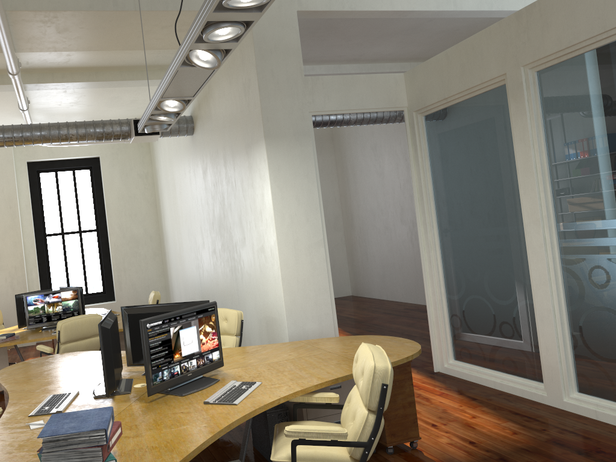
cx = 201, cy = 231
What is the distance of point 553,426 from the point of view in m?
4.21

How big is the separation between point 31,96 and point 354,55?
5249mm

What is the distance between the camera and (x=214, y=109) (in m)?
7.22

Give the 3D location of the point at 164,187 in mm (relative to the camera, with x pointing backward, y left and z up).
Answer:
(-11178, 773, 914)

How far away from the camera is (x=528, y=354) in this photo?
16.1 ft

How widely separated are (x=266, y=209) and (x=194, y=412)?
9.76 ft

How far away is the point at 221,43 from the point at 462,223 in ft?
12.2

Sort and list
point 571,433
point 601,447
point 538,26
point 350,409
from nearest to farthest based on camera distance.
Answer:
point 350,409
point 601,447
point 571,433
point 538,26

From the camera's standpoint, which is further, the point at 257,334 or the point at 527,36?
the point at 257,334

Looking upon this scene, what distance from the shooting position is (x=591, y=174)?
415 centimetres

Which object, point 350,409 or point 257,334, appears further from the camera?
point 257,334

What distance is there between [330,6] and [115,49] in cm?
249

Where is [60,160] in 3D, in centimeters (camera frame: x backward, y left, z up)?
(-1202, 318, 159)

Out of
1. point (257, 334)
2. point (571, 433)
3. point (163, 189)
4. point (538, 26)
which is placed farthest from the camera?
point (163, 189)

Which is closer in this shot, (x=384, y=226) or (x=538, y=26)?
(x=538, y=26)

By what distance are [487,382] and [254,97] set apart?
3.77 m

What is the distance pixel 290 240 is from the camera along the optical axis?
564 centimetres

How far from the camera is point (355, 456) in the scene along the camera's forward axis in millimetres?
2901

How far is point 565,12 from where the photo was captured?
413cm

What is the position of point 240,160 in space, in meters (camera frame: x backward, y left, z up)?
(-6.41, -0.47, 0.84)

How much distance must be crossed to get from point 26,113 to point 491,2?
649 centimetres

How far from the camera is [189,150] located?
8765 millimetres

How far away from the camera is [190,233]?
368 inches
